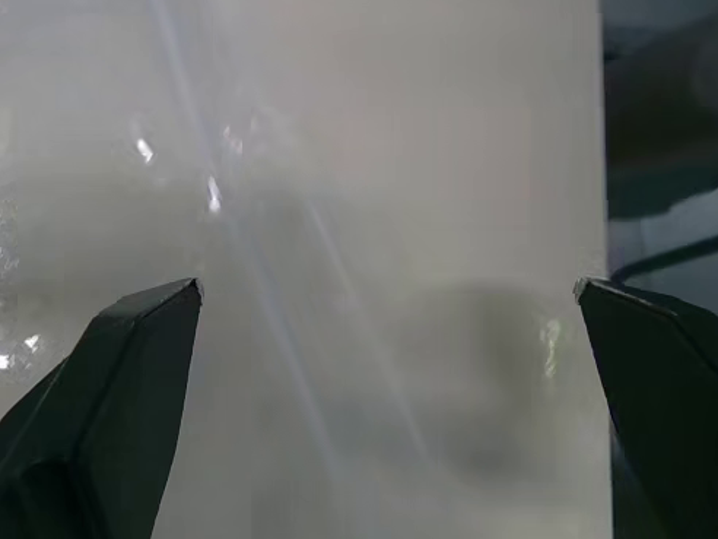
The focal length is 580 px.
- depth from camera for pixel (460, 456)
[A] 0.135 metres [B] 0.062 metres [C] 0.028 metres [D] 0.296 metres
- A
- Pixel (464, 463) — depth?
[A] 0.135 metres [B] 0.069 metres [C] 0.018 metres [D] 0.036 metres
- A
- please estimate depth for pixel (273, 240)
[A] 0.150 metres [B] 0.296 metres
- A
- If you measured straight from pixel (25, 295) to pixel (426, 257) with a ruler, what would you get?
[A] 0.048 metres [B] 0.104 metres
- B
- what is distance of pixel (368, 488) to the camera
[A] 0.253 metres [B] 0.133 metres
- B
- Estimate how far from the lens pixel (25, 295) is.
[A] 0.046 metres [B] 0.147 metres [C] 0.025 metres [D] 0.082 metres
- B
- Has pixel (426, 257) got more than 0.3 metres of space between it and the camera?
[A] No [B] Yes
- A
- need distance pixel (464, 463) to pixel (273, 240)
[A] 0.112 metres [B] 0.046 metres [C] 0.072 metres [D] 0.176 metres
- C
